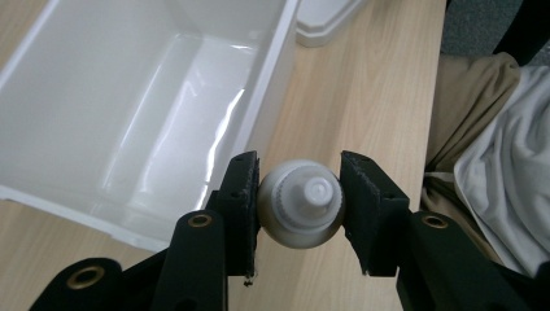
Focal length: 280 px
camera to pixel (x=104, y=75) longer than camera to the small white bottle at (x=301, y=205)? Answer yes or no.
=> Yes.
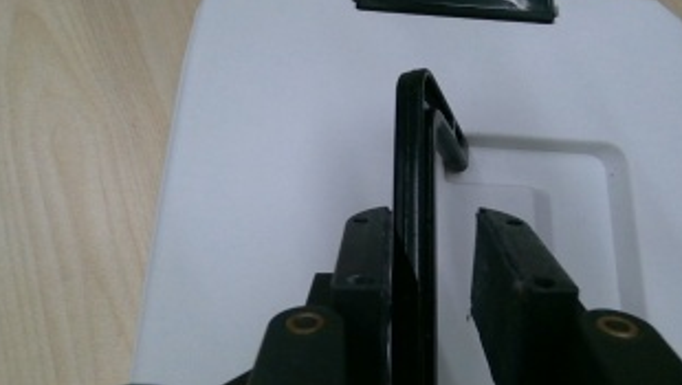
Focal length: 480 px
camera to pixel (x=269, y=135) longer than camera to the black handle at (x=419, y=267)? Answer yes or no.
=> Yes.
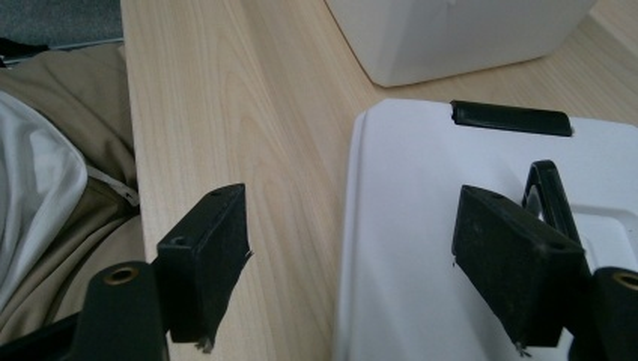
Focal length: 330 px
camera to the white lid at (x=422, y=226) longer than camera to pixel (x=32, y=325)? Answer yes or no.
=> No.
